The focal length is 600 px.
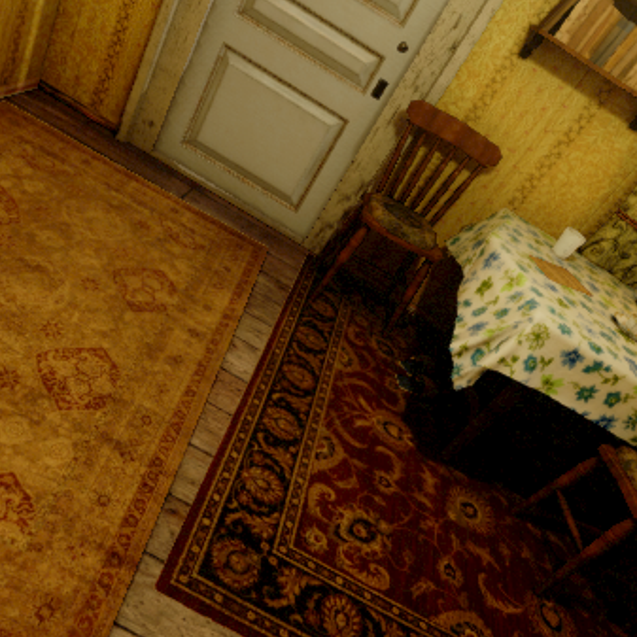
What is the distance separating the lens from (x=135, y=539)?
1699mm

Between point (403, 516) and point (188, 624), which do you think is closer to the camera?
point (188, 624)

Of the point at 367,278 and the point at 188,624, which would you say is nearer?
the point at 188,624

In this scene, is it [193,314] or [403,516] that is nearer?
[403,516]

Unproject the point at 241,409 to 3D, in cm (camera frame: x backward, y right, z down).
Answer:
(-238, -32, 37)

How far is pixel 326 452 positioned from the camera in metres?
2.45

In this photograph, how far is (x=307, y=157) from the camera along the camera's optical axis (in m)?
3.66

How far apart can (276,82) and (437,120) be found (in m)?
0.94

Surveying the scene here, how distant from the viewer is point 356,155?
3.56 m

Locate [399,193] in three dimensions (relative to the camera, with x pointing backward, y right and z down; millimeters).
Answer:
(-3624, 461, -718)

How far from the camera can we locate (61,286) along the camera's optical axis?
2.37m

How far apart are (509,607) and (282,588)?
1.00 metres

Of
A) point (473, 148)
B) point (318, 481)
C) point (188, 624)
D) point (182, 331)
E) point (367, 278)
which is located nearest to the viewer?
point (188, 624)

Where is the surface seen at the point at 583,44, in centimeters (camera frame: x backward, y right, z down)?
(-294, 120, -125)

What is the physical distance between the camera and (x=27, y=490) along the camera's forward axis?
164cm

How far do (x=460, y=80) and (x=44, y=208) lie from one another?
2200 mm

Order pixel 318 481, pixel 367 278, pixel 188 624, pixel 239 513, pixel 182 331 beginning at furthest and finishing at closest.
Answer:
pixel 367 278 → pixel 182 331 → pixel 318 481 → pixel 239 513 → pixel 188 624

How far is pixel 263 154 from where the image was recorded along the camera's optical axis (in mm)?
3686

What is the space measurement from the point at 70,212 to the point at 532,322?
2.08 m

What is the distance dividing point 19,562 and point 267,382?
1291mm

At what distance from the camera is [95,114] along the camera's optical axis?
3.67 metres

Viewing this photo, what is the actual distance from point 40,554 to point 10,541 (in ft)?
0.28

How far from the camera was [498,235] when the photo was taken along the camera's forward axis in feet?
9.47
